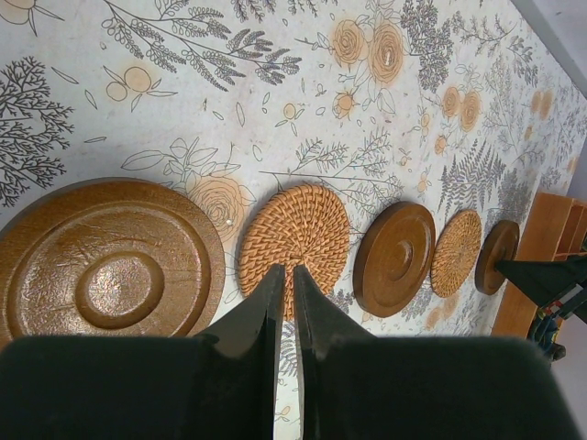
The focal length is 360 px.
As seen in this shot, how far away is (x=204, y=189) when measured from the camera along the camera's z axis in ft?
0.64

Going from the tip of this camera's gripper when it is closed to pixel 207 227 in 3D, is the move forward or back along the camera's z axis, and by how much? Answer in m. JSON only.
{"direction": "forward", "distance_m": 0.041}

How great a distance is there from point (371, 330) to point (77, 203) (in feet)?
0.93

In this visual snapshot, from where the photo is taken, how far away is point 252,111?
0.660 ft

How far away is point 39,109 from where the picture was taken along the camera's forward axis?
0.460ft

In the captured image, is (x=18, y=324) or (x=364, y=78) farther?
(x=364, y=78)

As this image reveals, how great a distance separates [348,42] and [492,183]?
0.977 feet

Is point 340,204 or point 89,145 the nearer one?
point 89,145

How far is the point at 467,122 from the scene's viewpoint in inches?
14.09

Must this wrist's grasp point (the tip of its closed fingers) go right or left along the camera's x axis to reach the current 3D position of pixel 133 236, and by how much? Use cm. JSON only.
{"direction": "left", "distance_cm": 7.4}

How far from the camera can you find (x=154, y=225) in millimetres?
173

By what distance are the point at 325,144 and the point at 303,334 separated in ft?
0.60

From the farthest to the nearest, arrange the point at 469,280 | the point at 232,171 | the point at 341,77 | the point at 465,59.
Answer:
the point at 469,280, the point at 465,59, the point at 341,77, the point at 232,171

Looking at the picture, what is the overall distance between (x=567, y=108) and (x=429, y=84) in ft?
1.29

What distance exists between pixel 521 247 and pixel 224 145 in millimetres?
551

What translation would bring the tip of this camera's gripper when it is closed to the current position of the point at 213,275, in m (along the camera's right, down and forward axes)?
(-0.043, 0.010, 0.051)

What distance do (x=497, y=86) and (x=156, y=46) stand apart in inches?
14.23

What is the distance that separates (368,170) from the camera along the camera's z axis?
27.9 cm

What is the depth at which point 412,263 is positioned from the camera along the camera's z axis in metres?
0.34

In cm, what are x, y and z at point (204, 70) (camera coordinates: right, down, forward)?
(-4.6, -7.8, 17.8)

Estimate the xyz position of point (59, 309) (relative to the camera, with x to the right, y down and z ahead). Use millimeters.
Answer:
(-105, 37, 156)

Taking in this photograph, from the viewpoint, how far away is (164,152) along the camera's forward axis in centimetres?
17.6

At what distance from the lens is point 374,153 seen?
279mm

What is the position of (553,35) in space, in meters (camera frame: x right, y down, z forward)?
(0.331, -0.245, 0.454)

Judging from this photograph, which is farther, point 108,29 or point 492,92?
point 492,92

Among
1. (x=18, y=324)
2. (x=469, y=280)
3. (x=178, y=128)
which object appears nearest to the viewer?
(x=18, y=324)

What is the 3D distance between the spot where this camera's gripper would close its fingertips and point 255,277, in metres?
0.08
